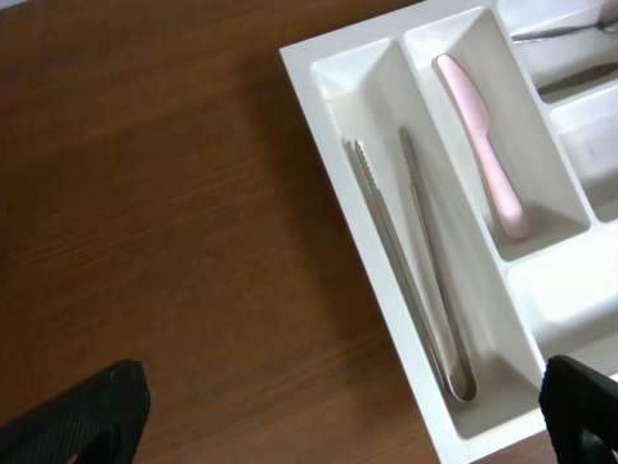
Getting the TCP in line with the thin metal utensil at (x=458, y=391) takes 9.0 centimeters right and 19.1 centimeters down.
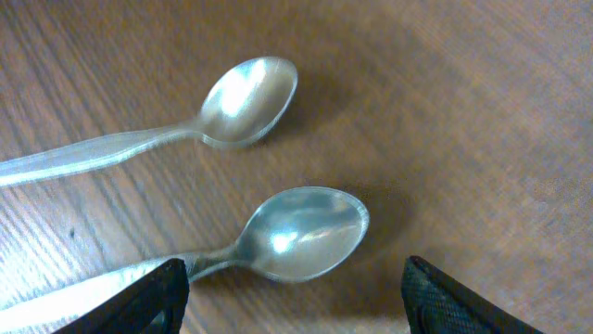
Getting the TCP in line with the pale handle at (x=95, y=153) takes 7.4 centimeters left and 2.8 centimeters up.
